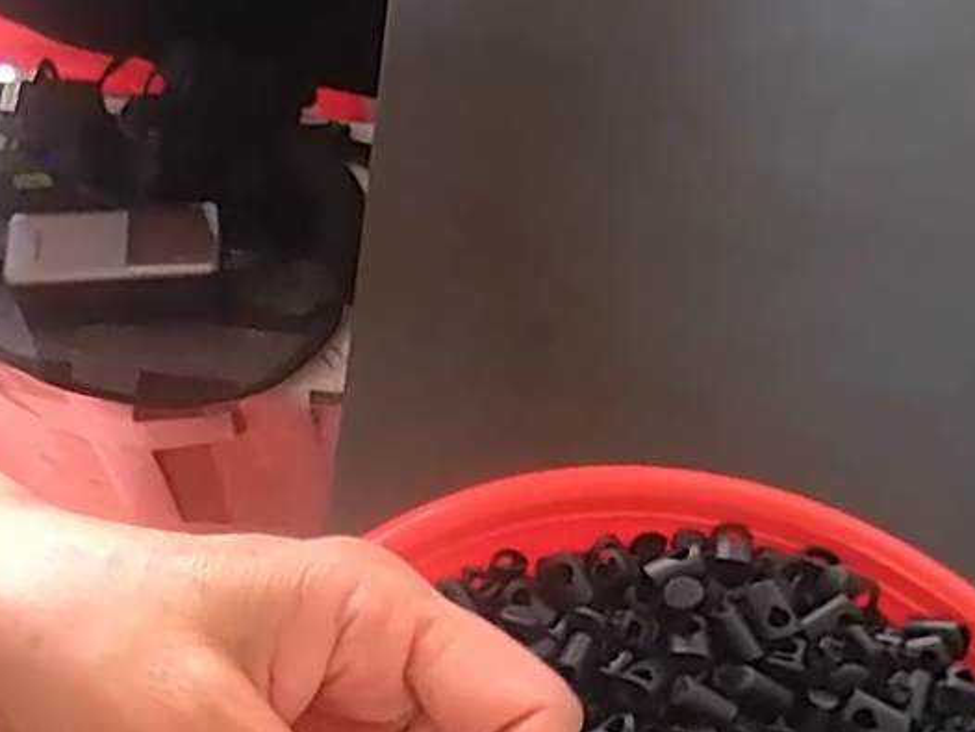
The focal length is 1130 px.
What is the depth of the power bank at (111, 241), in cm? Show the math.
Edges: (4, 252), (220, 242)
Real size ≈ 13.1 cm
Size in pixels = sqrt((220 - 4)^2 + (252 - 242)^2) = 216 px
Distance = focal length * real size / size in pixels = 1130 * 13.1 / 216 = 68.5 cm
